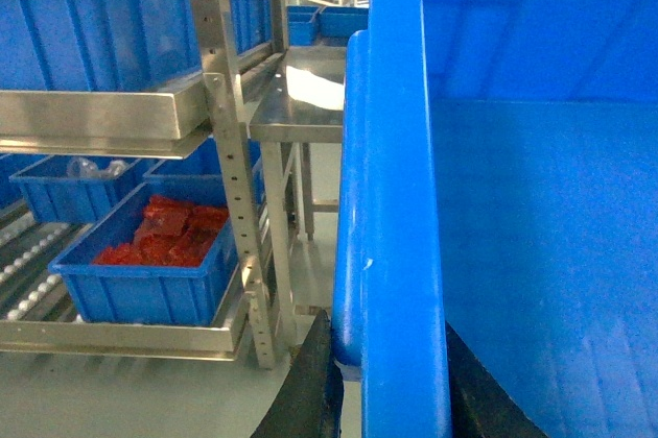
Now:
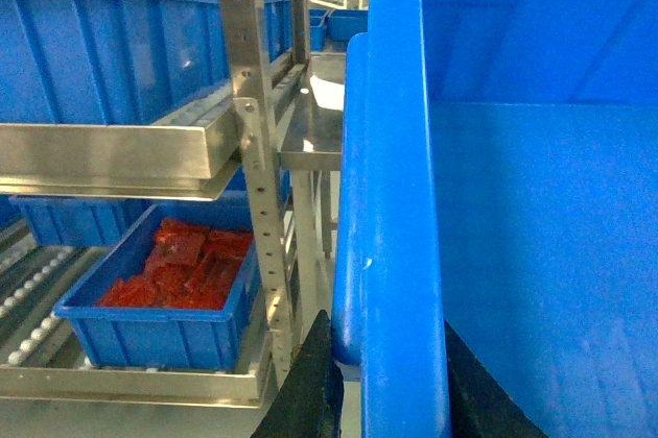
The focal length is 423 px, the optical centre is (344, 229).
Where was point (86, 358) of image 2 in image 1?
[78, 315]
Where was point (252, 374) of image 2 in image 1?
[227, 328]
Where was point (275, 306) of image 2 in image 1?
[249, 268]
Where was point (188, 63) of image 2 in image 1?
[167, 46]
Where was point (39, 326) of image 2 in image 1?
[35, 290]
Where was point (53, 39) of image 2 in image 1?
[45, 17]
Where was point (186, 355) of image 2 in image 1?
[167, 310]
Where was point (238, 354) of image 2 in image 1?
[215, 310]
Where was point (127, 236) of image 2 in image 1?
[118, 208]
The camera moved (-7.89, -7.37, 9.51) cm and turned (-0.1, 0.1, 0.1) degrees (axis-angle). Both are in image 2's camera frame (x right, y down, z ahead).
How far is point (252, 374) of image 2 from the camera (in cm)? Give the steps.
Same point in image 1: (227, 328)
Lens distortion: small
With the camera's turn undone = (227, 328) rotated by (0.1, -0.1, -0.1) degrees = (226, 327)
Shift in y = 327 - 374 = -47 px
Pixels from centre = 327 - 229 = 98 px
Depth = (focal length · move down - pixels from centre · move ahead) / shift = (423 · (-7.37) - 98 · 9.51) / (-47) = (-3117.51 - 931.98) / (-47) = -4049.49 / (-47) = 86.2 cm
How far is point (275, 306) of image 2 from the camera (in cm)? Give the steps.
Same point in image 1: (249, 268)
Lens distortion: small
With the camera's turn undone = (249, 268) rotated by (0.1, -0.1, -0.1) degrees = (248, 267)
Shift in y = 267 - 306 = -39 px
Pixels from centre = 267 - 229 = 38 px
Depth = (focal length · move down - pixels from centre · move ahead) / shift = (423 · (-7.37) - 38 · 9.51) / (-39) = (-3117.51 - 361.38) / (-39) = -3478.89 / (-39) = 89.2 cm
